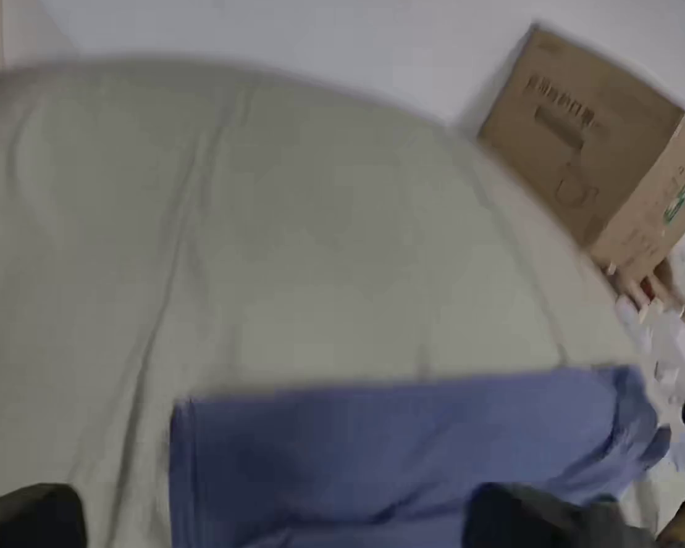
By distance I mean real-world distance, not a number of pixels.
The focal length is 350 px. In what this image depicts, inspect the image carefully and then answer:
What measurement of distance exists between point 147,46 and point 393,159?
70.3 cm

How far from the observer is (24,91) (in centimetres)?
44.0

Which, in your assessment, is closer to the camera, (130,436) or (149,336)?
(130,436)

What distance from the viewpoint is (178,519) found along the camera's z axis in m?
0.142

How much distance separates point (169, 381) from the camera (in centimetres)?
19.9

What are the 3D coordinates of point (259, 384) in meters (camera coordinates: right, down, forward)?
(-0.055, 0.074, 0.224)

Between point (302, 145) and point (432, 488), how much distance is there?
478 mm

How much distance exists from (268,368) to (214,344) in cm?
4.3

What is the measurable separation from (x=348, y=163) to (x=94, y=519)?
523mm

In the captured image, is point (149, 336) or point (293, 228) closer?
point (149, 336)

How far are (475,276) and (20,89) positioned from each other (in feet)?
2.918

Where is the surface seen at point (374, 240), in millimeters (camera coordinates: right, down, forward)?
(37, -38, 399)

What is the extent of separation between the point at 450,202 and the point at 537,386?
340 mm

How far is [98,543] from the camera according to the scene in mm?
114

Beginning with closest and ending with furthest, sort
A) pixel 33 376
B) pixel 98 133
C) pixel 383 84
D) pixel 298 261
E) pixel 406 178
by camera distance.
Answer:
pixel 33 376 → pixel 298 261 → pixel 98 133 → pixel 406 178 → pixel 383 84

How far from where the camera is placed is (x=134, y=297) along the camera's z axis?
0.231m

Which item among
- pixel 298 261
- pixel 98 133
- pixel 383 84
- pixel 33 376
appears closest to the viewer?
pixel 33 376

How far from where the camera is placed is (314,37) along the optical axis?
839 mm

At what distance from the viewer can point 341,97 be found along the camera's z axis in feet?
2.778

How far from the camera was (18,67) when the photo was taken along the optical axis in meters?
0.557

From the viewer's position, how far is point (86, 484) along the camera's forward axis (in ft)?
0.437

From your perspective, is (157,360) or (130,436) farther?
(157,360)

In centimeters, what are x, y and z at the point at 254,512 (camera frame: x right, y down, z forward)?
(-4.5, 13.3, 16.1)
